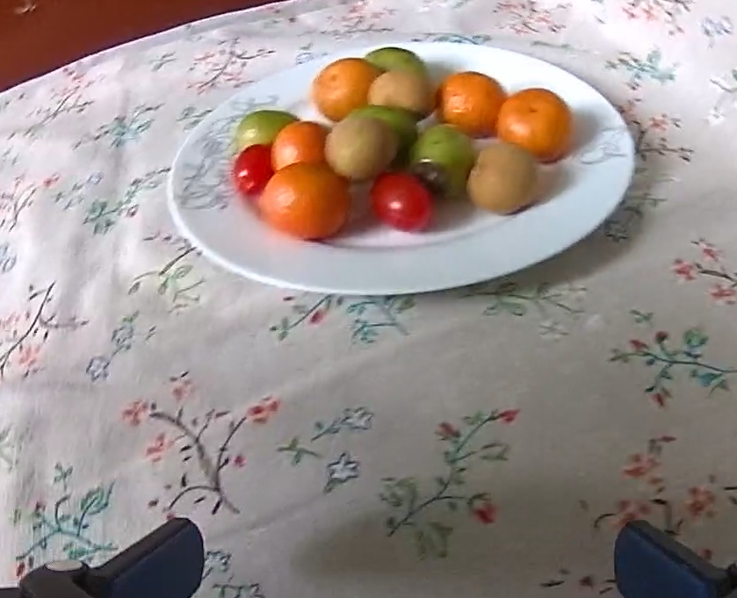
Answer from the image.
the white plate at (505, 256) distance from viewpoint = 22.5 cm
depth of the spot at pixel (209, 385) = 21.8 cm
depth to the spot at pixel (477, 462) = 18.3 cm
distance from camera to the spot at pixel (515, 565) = 15.8 cm
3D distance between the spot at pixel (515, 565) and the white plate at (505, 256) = 10.8 cm
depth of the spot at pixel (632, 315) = 21.7 cm
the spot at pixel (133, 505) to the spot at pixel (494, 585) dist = 11.1 cm
